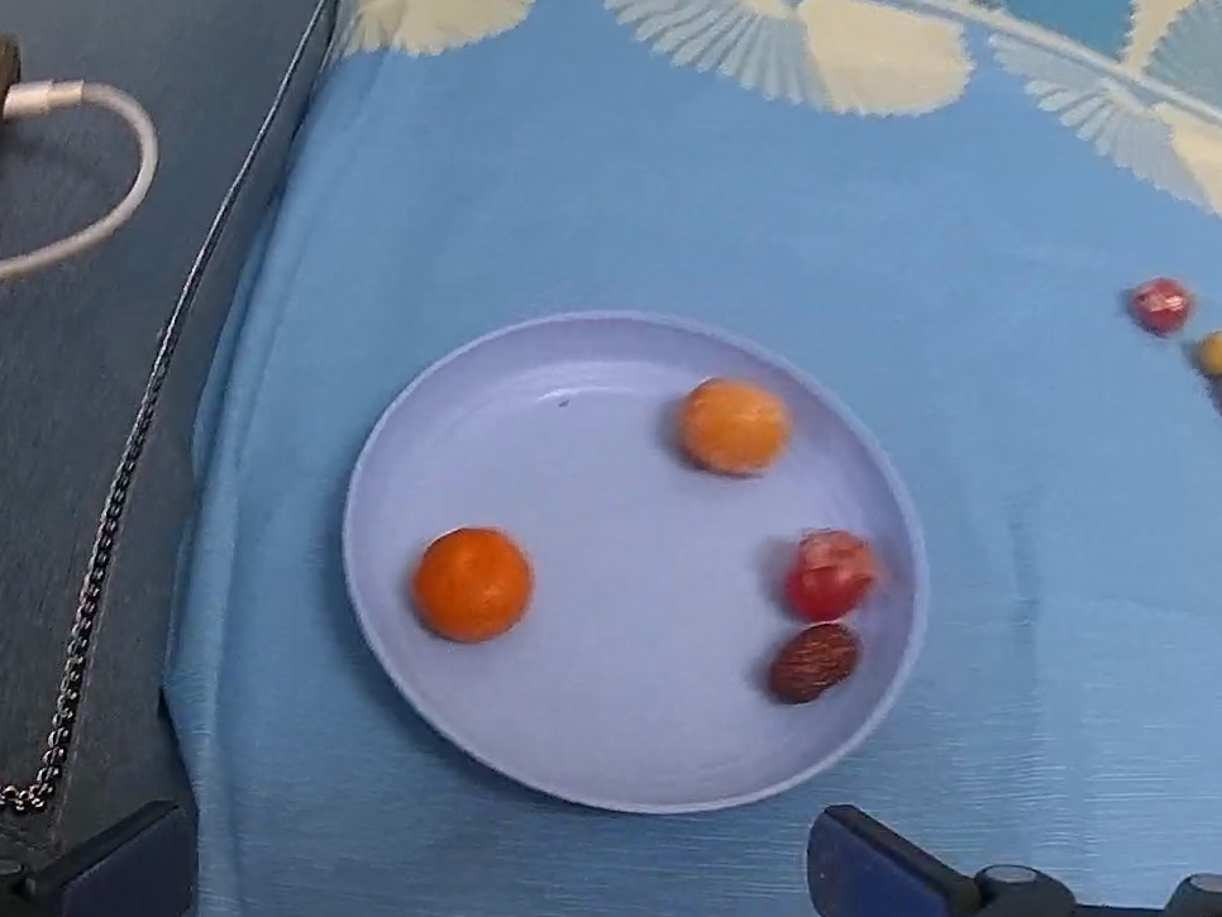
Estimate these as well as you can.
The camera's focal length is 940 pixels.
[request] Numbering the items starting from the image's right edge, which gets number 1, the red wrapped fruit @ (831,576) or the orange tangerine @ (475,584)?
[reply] The red wrapped fruit
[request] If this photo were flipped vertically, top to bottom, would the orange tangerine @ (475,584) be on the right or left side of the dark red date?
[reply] Left
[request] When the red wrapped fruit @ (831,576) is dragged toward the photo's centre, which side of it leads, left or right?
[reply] Left
